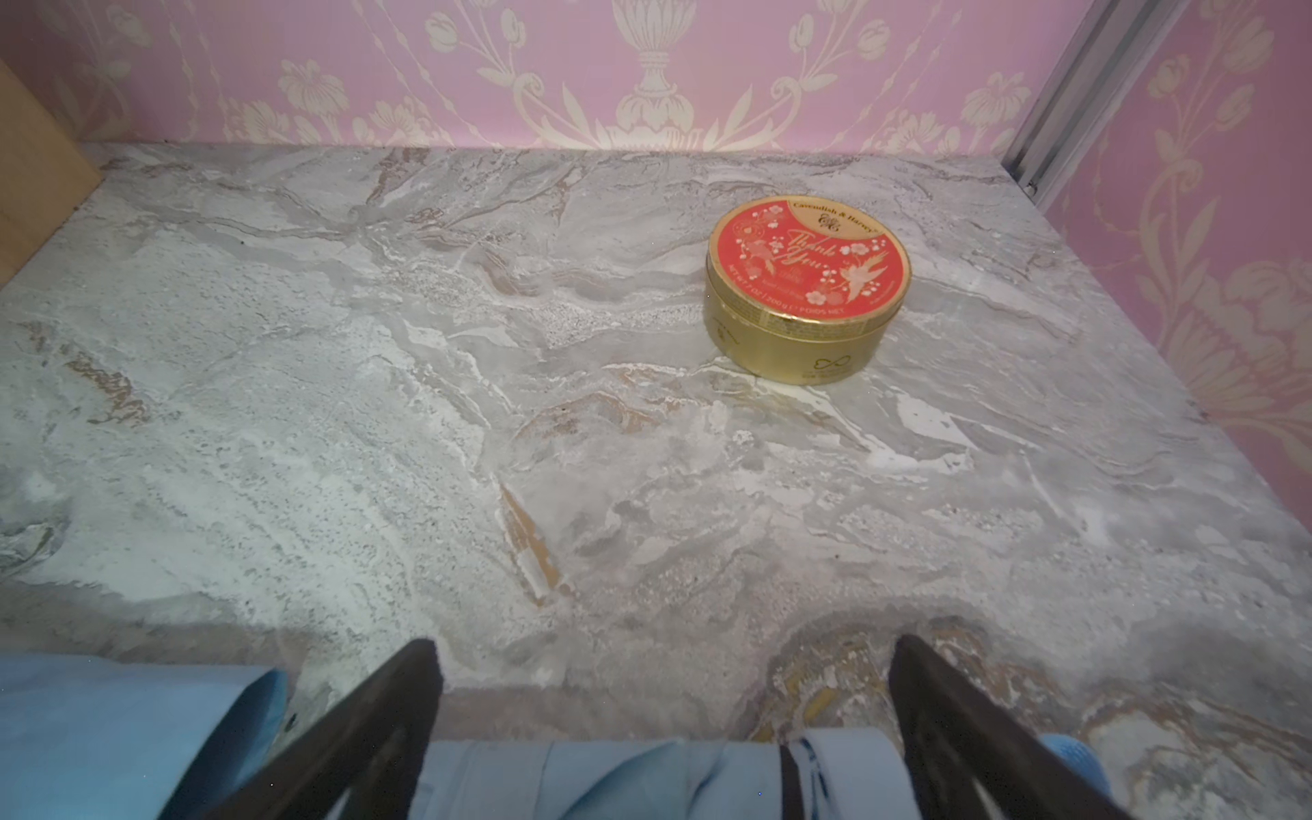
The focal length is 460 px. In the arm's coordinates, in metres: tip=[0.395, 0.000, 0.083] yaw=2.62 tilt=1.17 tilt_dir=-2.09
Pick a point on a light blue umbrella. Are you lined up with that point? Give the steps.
Light blue umbrella: at (639, 777)
Going straight down, the gripper lands at: (655, 720)
Error right in the image ≈ -0.003 m
Error up in the image ≈ -0.017 m
Image right, in the arm's axes = (cos(yaw), sin(yaw)) = (cos(2.62), sin(2.62)) = (-0.867, 0.498)
Image up, in the arm's axes = (-sin(yaw), cos(yaw)) = (-0.498, -0.867)
Move = error right · image right + error up · image up = -0.003 · (-0.867, 0.498) + (-0.017) · (-0.498, -0.867) = (0.011, 0.013) m
Goal = tip + move = (0.395, 0.000) + (0.011, 0.013) = (0.406, 0.013) m
Distance to move = √(0.011² + 0.013²) = 0.017 m
Lined up (within 0.02 m)? 0.017 < 0.02, so yes
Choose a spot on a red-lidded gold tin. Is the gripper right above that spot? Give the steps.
Red-lidded gold tin: at (805, 284)
Going straight down, the gripper lands at: (655, 720)
Error right in the image ≈ 0.068 m
Error up in the image ≈ 0.154 m
Image right, in the arm's axes = (cos(yaw), sin(yaw)) = (cos(2.62), sin(2.62)) = (-0.867, 0.498)
Image up, in the arm's axes = (-sin(yaw), cos(yaw)) = (-0.498, -0.867)
Move = error right · image right + error up · image up = 0.068 · (-0.867, 0.498) + 0.154 · (-0.498, -0.867) = (-0.136, -0.100) m
Goal = tip + move = (0.395, 0.000) + (-0.136, -0.100) = (0.259, -0.100) m
Distance to move = √((-0.136)² + (-0.100)²) = 0.169 m
Lined up (within 0.02 m)? 0.169 ≥ 0.02, so no
